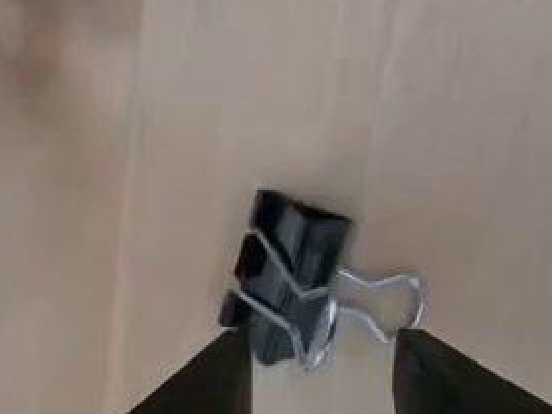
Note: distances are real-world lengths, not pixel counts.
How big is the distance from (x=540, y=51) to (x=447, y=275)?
0.05m

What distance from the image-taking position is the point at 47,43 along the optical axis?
0.517ft

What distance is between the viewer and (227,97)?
0.15 meters

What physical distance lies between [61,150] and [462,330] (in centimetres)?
10.2

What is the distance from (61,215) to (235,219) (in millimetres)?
46

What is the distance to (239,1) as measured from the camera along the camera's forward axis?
145 mm

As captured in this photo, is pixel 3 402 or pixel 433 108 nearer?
pixel 433 108

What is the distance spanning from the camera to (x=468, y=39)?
5.27 inches

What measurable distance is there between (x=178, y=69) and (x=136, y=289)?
0.05 meters

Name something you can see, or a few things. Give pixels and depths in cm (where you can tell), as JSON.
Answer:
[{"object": "wire handles", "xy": [385, 303]}, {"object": "small black binder clip", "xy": [294, 267], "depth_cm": 14.2}]

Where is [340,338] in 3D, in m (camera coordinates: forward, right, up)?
(0.145, 0.014, -0.029)

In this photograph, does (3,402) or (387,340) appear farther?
(3,402)

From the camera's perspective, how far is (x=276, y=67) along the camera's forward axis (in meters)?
0.14

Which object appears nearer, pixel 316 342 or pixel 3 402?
pixel 316 342

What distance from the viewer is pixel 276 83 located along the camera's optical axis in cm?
14.4

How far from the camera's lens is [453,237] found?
0.451 feet

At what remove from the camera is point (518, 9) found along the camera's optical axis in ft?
0.43

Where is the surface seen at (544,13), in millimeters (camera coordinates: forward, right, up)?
(130, 51, 37)
